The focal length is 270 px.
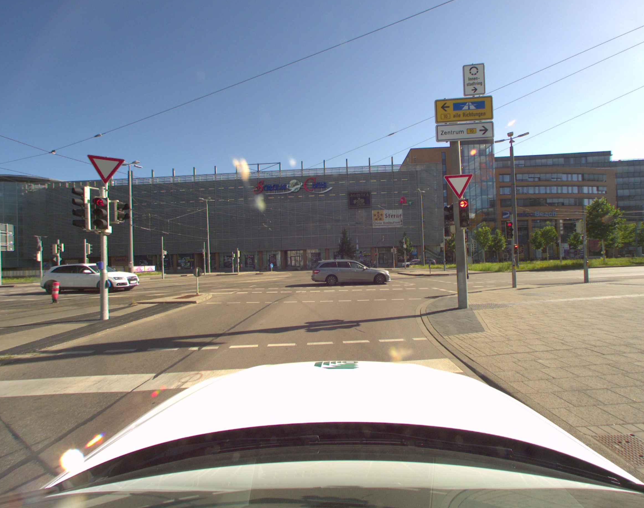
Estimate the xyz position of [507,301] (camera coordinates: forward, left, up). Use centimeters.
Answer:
(823, -588, -150)

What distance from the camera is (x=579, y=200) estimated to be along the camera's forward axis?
65.0 m

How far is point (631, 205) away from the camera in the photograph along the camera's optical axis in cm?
6981

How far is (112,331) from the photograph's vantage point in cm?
608

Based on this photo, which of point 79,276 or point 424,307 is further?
point 79,276

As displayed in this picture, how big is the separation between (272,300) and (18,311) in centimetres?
840

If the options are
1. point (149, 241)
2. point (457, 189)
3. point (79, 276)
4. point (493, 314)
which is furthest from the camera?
point (149, 241)

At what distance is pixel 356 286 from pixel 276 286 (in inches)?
189

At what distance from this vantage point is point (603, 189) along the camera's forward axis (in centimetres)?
6654

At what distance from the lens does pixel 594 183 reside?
66148 millimetres

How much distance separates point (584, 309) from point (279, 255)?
6073 centimetres

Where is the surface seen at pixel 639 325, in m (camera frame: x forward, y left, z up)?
(4.82, -6.02, -1.34)

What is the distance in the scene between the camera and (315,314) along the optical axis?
780 cm

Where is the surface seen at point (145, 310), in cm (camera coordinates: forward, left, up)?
(848, 542, -174)

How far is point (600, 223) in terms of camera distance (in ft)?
81.2

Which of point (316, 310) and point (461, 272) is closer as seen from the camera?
point (316, 310)

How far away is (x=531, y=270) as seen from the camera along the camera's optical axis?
22539 mm

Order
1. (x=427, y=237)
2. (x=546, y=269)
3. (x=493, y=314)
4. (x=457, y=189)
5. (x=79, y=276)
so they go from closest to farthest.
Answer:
(x=493, y=314)
(x=457, y=189)
(x=79, y=276)
(x=546, y=269)
(x=427, y=237)

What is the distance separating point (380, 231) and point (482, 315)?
56576mm

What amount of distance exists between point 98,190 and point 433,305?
10214mm

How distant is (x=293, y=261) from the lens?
218 ft

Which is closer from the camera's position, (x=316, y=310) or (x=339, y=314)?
(x=339, y=314)

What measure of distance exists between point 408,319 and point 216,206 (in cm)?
6621
